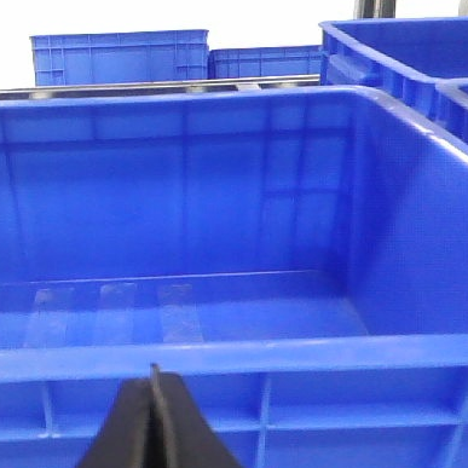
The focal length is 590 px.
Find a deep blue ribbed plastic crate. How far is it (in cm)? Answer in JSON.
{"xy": [163, 55], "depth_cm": 120.9}
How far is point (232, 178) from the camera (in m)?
0.457
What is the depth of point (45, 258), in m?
0.489
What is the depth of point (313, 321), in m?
0.439
